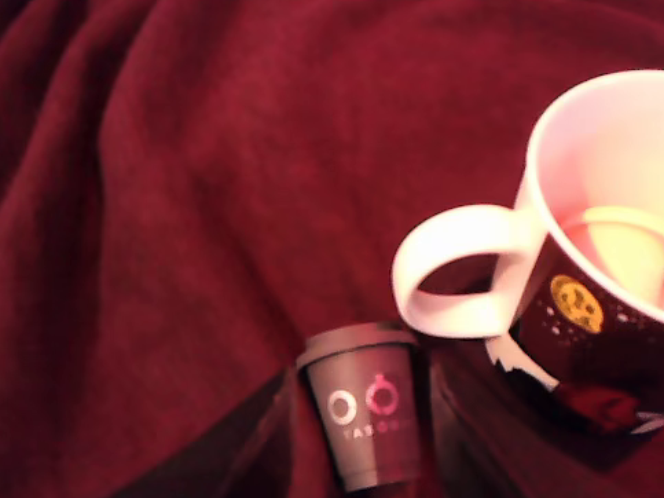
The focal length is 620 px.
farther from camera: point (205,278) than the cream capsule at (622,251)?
Yes.
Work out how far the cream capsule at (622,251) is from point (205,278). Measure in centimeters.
13.6
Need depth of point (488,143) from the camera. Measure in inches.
10.2
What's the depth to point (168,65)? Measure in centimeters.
27.5
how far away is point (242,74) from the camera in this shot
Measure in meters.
0.278
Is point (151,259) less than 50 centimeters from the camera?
Yes.
